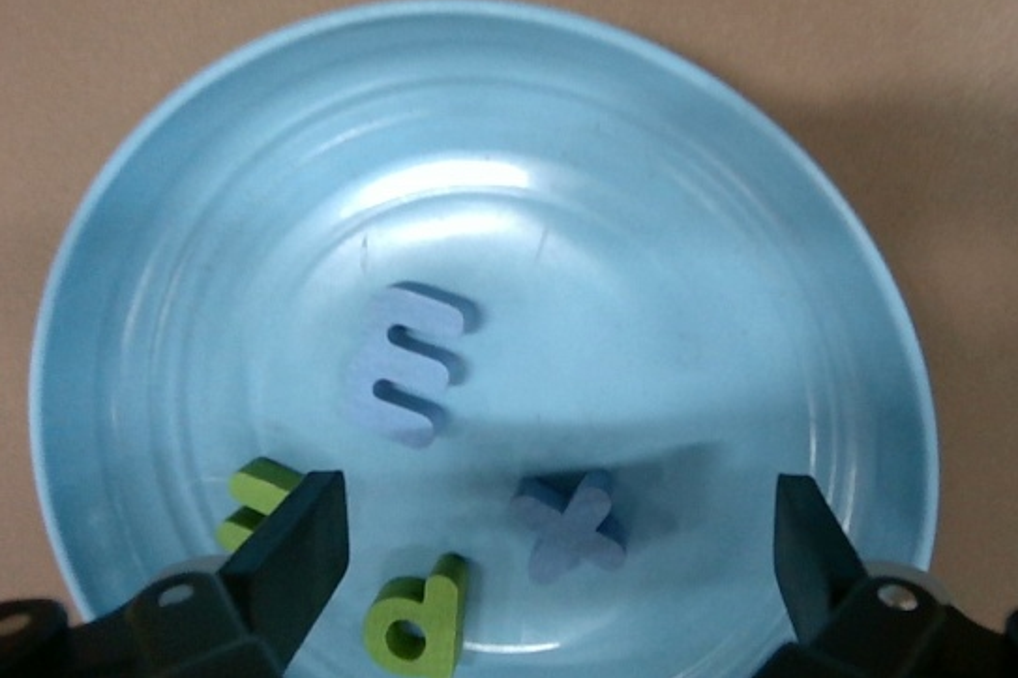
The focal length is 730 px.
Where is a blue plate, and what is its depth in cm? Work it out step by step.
Location: (619, 216)
Edge pixels: (34, 340), (915, 340)
Apparent size = 915 − 34 = 881 px
True size ≈ 18.7 cm
Depth = focal length × true size ÷ apparent size = 730 × 18.7 ÷ 881 = 15.5 cm
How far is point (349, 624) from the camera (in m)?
0.188
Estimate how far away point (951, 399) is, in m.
0.167
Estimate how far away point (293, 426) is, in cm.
18.2
